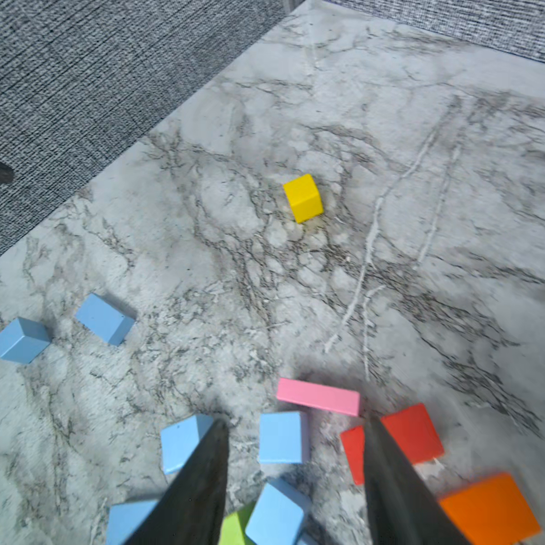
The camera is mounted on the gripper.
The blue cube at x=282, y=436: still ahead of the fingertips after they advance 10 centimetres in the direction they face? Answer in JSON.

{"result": false}

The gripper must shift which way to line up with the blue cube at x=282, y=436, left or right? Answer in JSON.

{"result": "left"}

